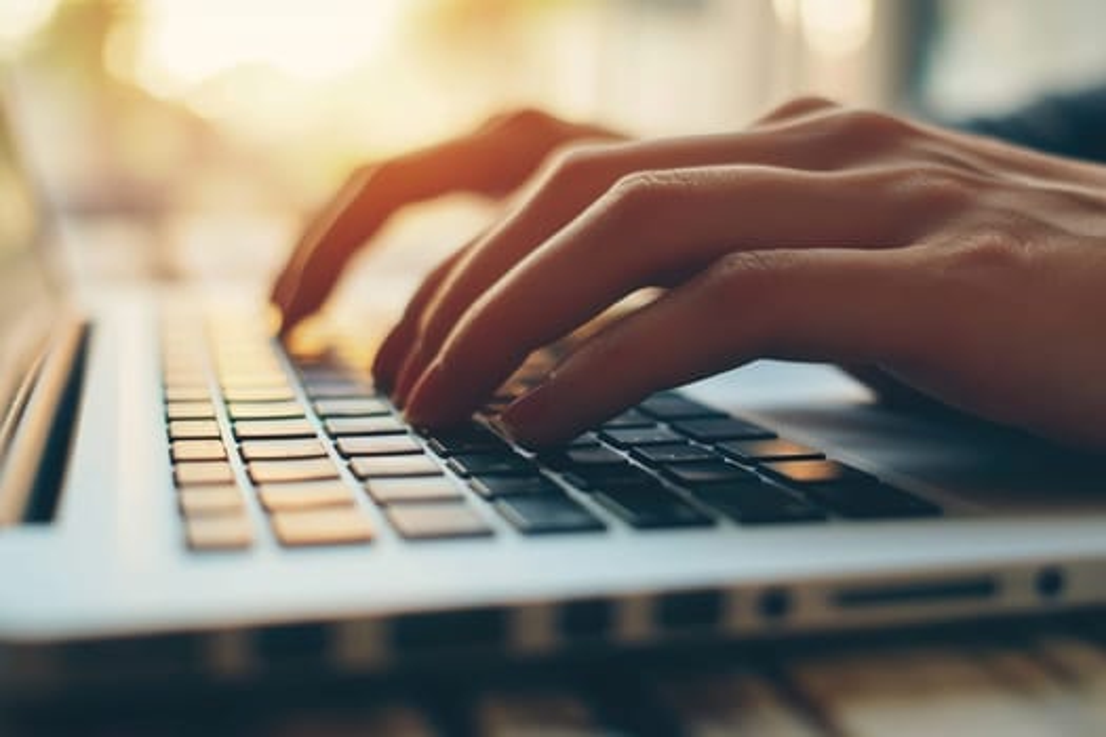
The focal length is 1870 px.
**Distance from the laptop side port seen at (915, 592) to the laptop keyboard seen at (466, 472)?**
3.0 inches

**How far away from the viewer does the spot at pixel (993, 194) sit?**
13.7 inches

**Tell me how far into the scene the laptop side port seen at (915, 592) sits, measured from the camera.**
9.9 inches

